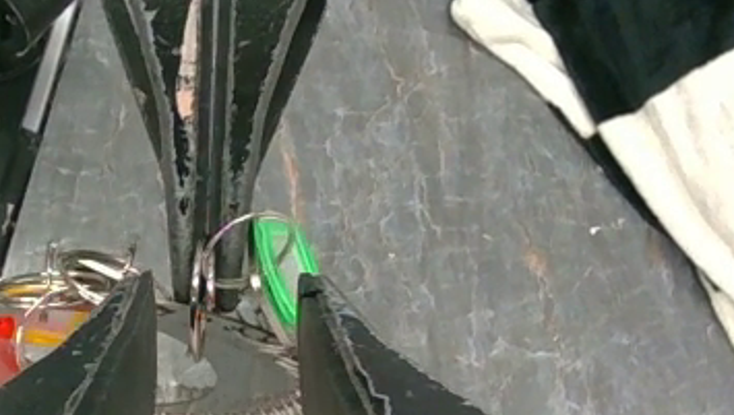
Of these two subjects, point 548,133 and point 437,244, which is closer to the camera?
point 437,244

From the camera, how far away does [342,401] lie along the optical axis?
9.6cm

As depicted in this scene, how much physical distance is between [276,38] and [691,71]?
0.506 m

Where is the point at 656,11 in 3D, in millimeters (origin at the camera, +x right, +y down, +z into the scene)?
(186, -129, 617)

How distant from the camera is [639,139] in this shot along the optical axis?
0.638 metres

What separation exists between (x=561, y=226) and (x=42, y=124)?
0.353m

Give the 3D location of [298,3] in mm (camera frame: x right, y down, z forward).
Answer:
(-12, -34, 149)

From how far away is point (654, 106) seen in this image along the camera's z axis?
2.055ft

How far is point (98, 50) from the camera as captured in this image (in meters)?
0.538

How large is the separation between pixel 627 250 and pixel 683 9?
16.6cm

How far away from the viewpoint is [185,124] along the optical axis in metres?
0.152

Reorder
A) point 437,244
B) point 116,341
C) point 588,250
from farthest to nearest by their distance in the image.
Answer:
point 588,250 → point 437,244 → point 116,341

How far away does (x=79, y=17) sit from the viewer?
53.9 cm

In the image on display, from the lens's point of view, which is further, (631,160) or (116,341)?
(631,160)

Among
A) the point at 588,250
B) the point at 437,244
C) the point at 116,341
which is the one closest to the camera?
the point at 116,341

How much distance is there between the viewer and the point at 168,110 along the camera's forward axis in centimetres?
15.1

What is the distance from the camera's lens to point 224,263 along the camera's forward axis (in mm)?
164

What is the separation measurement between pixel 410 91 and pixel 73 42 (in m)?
0.228

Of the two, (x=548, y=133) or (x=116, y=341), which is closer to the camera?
(x=116, y=341)

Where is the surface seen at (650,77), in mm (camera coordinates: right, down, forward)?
(184, -87, 624)

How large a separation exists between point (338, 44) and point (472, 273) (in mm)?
177

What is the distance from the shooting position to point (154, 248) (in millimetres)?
519
